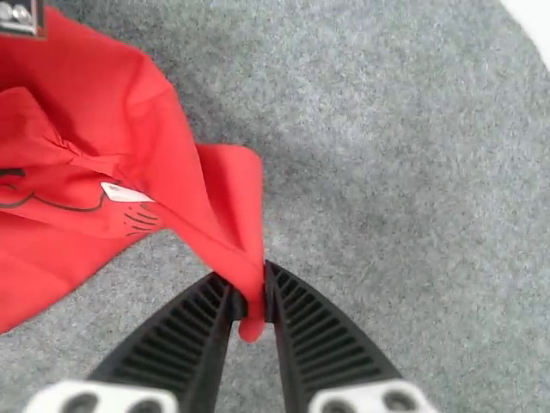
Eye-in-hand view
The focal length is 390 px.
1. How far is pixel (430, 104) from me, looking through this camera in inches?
11.9 inches
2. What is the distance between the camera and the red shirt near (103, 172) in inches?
8.2 inches
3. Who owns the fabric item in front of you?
I can't tell who owns it from the photo.
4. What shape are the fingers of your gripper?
Long, ridged and tapering toward the tips.
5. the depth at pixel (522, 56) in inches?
12.7 inches
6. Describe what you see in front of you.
A piece of red cloth with some dark line markings and a small white tag is pinched between two black gripper fingers. It hangs over a speckled grey surface. A bit of something black and metallic shows in the top left corner, and a white area shows in the top right.
